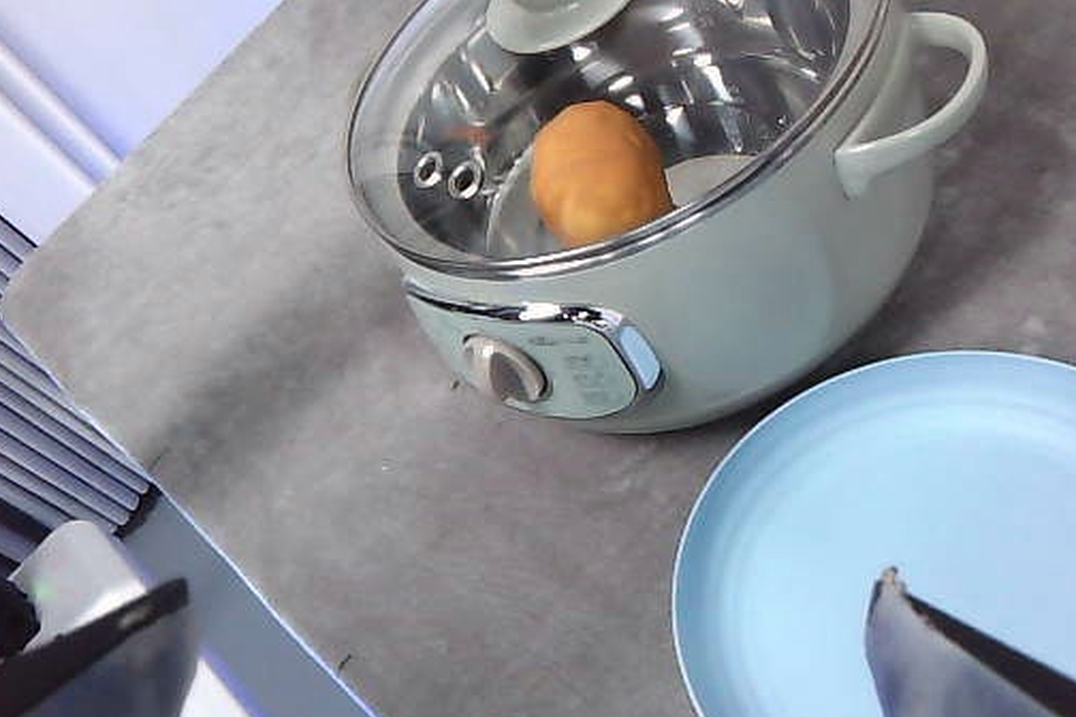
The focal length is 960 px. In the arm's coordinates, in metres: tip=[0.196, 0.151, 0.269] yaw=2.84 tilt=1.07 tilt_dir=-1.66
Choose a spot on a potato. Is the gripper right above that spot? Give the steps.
Potato: at (600, 169)
Going straight down, the gripper lands: below the picture
Error right in the picture ≈ -0.023 m
Error up in the picture ≈ 0.281 m
Picture right, in the arm's axes = (cos(yaw), sin(yaw)) = (cos(2.84), sin(2.84)) = (-0.955, 0.297)
Picture up, in the arm's axes = (-sin(yaw), cos(yaw)) = (-0.297, -0.955)
Move = error right * picture right + error up * picture up = -0.023 * (-0.955, 0.297) + 0.281 * (-0.297, -0.955) = (-0.061, -0.275) m
Target = tip + move = (0.196, 0.151) + (-0.061, -0.275) = (0.135, -0.124) m
Length of the move = sqrt((-0.061)^2 + (-0.275)^2) = 0.282 m
Lined up (within 0.02 m)? 0.282 >= 0.02, so no
